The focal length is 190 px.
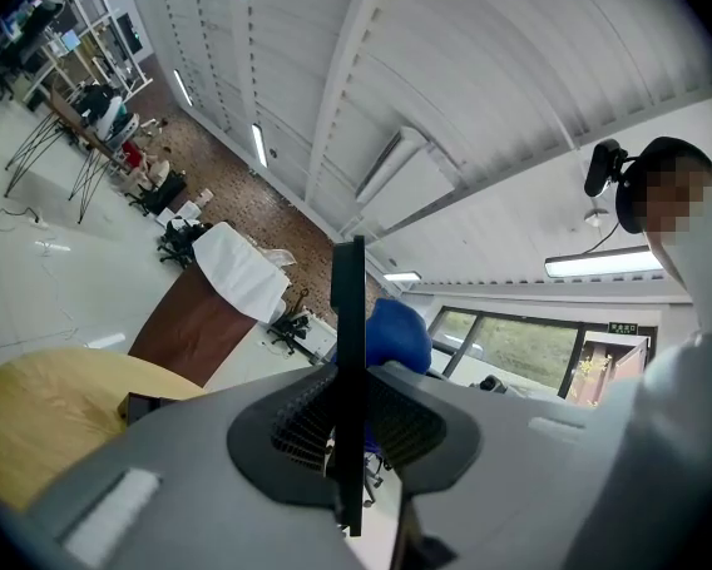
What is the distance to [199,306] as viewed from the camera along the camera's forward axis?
0.644 m

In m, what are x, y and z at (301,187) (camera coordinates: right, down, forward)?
(-1.277, -2.306, 4.023)

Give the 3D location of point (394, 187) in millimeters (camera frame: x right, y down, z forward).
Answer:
(444, -1114, 1986)

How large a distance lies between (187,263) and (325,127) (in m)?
2.817

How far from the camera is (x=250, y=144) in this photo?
3.469 meters

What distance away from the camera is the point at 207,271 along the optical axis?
2.015ft

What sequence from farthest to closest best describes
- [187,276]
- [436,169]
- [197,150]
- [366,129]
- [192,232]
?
[197,150]
[192,232]
[366,129]
[436,169]
[187,276]

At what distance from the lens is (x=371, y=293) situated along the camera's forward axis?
474.0 cm

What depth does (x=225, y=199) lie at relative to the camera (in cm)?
355.0

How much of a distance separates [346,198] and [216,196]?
10.075 feet

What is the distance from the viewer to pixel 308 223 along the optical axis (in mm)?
4249

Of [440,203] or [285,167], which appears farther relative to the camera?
[285,167]

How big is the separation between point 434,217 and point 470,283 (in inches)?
62.36

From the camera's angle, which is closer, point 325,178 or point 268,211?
point 325,178

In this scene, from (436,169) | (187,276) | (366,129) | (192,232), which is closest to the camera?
(187,276)

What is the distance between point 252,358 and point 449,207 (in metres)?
3.473

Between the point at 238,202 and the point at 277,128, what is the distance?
1.898 meters

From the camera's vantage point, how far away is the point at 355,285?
119 millimetres

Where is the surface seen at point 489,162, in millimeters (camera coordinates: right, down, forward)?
(1229, -1102, 1328)

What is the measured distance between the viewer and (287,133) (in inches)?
104.11

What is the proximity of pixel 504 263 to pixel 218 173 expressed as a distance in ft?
19.449

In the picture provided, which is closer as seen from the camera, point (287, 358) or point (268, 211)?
point (287, 358)

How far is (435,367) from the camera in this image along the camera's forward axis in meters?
3.015
